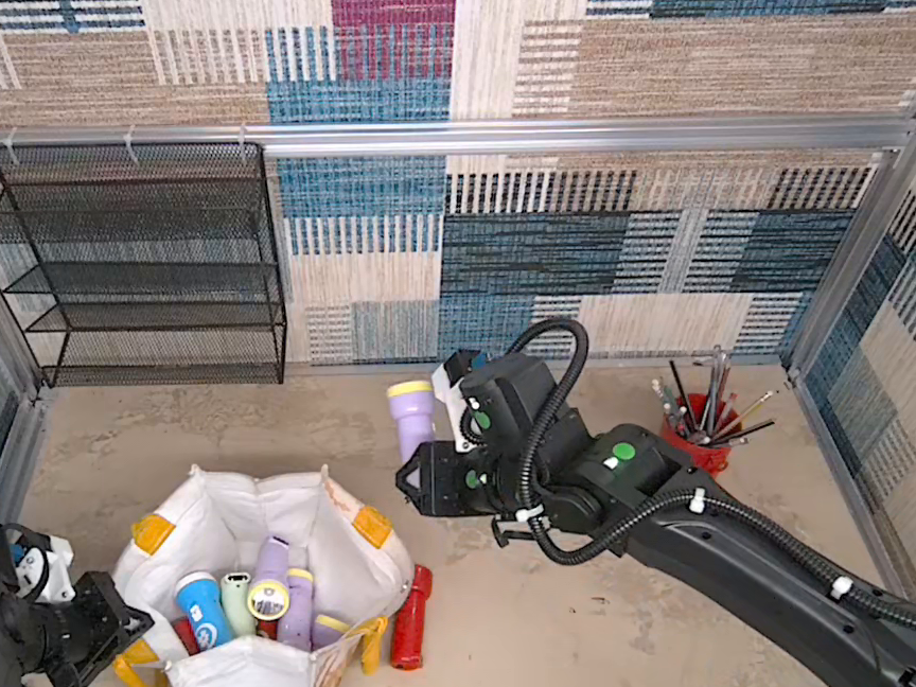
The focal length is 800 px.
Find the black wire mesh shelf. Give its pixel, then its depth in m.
(113, 276), 1.132 m
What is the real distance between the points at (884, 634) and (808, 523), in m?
0.651
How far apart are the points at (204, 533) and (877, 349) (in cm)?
91.5
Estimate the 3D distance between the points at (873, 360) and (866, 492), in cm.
18.2
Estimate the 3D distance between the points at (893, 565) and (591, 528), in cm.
74.5
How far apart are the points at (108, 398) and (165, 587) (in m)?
0.447
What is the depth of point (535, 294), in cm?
117.9
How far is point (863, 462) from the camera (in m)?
1.121
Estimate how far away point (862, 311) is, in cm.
111.6
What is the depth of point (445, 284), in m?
1.159
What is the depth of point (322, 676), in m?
0.797
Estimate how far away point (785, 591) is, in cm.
48.4
